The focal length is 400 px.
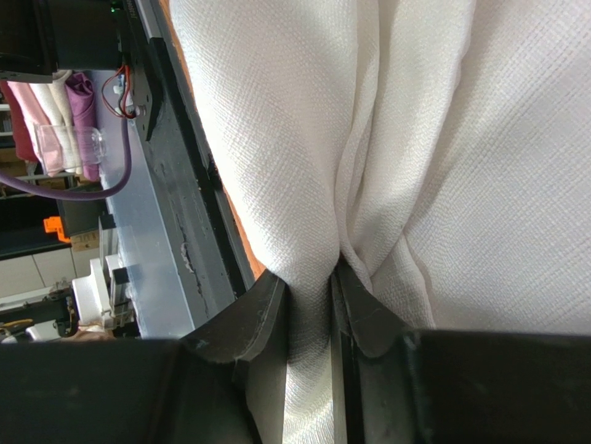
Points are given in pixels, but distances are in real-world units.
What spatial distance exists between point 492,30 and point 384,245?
0.067 m

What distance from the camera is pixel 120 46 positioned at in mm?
359

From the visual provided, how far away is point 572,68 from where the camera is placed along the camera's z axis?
0.076 meters

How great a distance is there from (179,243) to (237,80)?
0.284 meters

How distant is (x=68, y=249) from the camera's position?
3738 mm

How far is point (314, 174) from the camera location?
0.110m

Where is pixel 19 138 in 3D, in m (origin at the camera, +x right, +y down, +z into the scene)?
(-0.552, -0.167, 0.807)

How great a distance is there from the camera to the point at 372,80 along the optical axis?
4.72 inches

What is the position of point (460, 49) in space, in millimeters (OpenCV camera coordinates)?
(40, -42, 93)

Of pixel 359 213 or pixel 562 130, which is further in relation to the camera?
pixel 359 213

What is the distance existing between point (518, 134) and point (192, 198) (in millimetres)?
264

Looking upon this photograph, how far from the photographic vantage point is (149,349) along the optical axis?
0.034 metres

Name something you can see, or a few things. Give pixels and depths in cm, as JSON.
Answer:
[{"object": "napkin", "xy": [523, 167], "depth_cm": 8.7}]

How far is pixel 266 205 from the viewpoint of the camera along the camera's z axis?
109 millimetres

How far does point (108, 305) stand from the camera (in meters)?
0.945

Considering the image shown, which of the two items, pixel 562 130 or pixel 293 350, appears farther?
pixel 293 350

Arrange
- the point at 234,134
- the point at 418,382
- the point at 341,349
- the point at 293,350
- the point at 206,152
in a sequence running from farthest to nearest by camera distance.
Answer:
1. the point at 206,152
2. the point at 293,350
3. the point at 234,134
4. the point at 341,349
5. the point at 418,382
